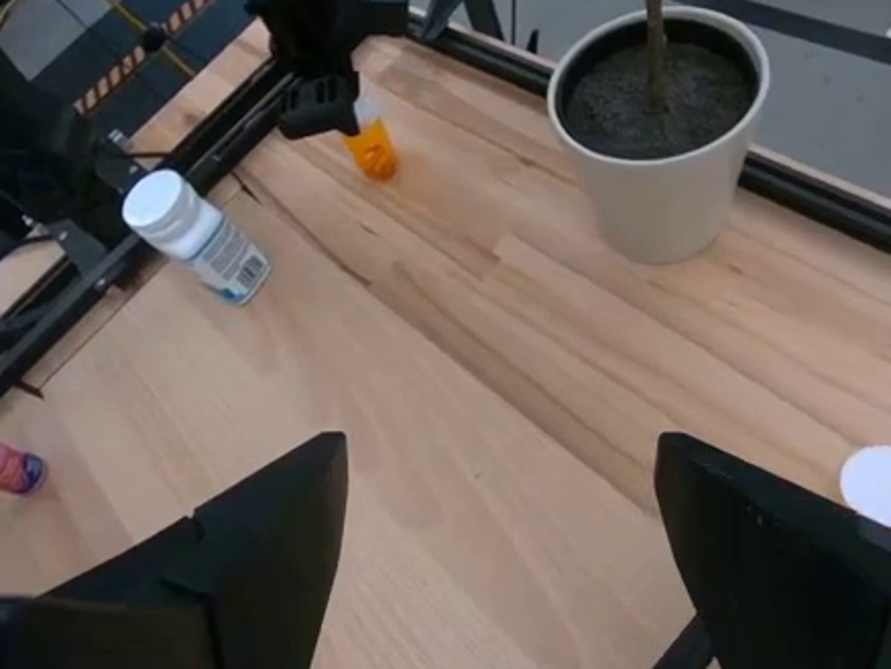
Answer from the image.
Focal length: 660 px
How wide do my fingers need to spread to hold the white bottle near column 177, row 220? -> The real-world width of the white bottle near column 177, row 220 is close to 3.7cm.
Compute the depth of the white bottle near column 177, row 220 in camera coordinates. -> The z-distance from the camera to the white bottle near column 177, row 220 is 36.4cm.
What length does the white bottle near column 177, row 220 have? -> The longest side of the white bottle near column 177, row 220 is approximately 8.9cm.
